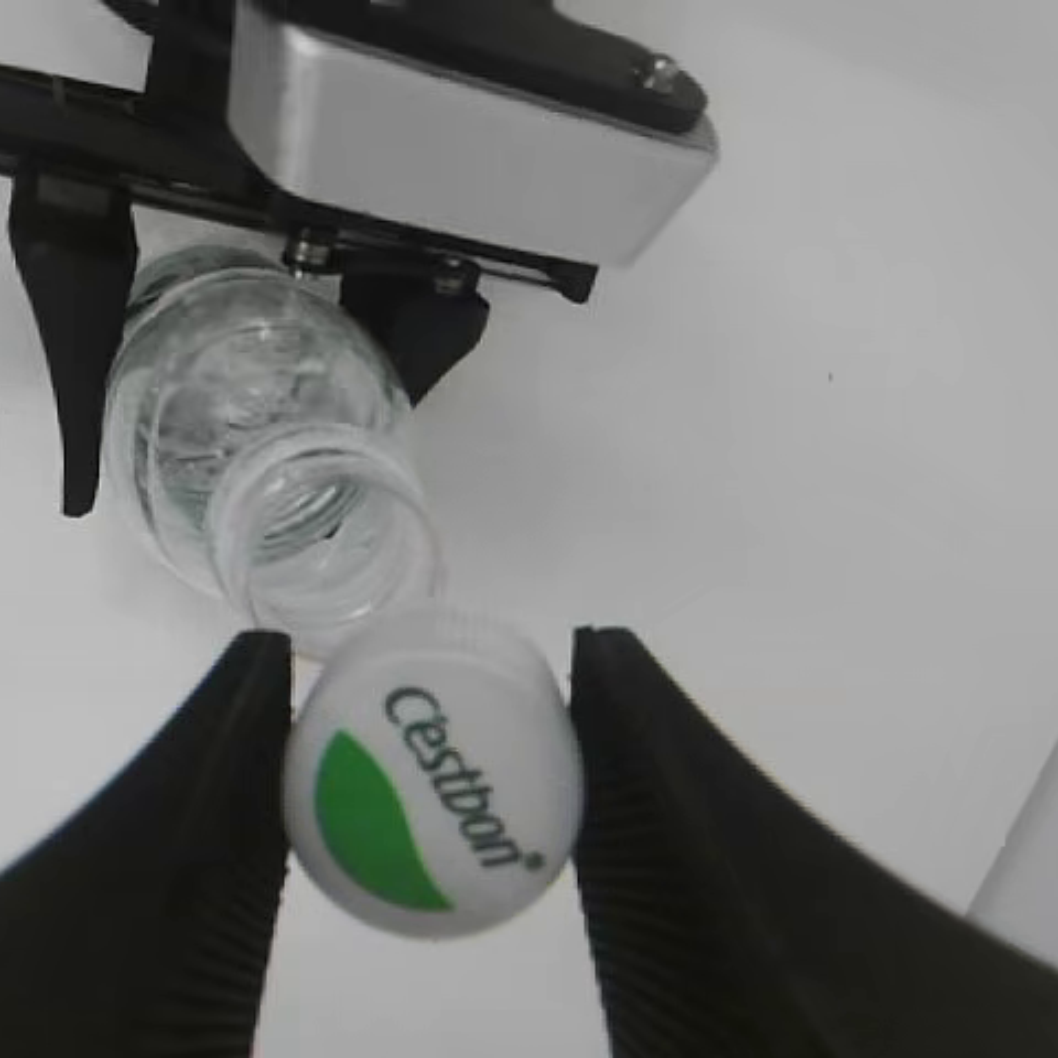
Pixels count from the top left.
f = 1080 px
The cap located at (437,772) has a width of 2.9 cm.
